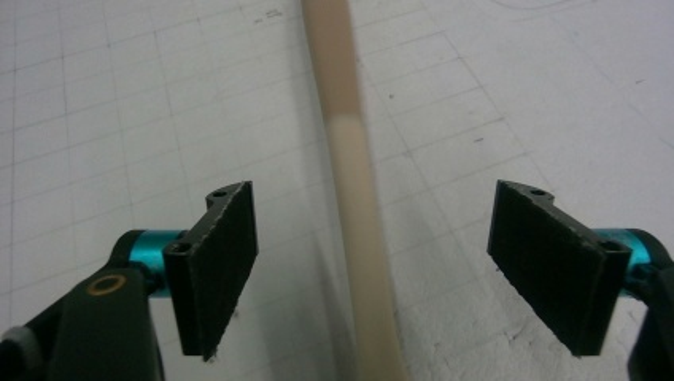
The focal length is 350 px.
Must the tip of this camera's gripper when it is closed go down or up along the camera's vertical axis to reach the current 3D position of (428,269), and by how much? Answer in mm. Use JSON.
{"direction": "down", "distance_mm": 24}

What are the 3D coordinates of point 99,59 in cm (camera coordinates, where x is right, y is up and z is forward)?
(-12.4, 6.8, 17.8)

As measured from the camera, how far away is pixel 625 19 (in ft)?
0.593

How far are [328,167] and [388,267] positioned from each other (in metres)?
0.049

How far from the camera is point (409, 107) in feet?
0.529

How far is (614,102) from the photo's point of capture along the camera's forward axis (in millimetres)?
160

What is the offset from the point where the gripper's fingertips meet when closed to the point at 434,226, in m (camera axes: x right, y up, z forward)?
(0.030, -0.008, 0.025)

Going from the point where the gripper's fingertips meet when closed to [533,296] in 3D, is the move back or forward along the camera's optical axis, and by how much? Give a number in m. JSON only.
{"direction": "back", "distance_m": 0.031}

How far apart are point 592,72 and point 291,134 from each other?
0.149 metres

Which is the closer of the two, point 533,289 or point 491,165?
point 533,289

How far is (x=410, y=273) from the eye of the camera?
0.131 metres

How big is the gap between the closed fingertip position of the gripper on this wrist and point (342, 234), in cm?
2.7

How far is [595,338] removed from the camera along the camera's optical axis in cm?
6.7

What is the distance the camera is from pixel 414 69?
17.1 cm

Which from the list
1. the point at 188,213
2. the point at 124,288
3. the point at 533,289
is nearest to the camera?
the point at 124,288

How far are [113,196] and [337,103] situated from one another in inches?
4.16

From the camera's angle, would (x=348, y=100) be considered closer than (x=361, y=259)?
No

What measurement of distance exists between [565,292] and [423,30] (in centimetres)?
15.2

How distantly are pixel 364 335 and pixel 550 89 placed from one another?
0.466 ft

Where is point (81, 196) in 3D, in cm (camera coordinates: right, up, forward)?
(-11.0, -0.3, 14.7)

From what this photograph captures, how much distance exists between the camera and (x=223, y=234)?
79 mm

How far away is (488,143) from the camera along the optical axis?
0.500ft

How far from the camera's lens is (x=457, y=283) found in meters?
0.129

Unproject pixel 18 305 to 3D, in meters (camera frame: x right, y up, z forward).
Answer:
(-0.121, -0.044, 0.130)

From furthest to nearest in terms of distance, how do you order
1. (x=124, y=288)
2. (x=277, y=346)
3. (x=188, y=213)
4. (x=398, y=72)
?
1. (x=398, y=72)
2. (x=188, y=213)
3. (x=277, y=346)
4. (x=124, y=288)

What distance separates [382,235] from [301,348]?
0.167 ft
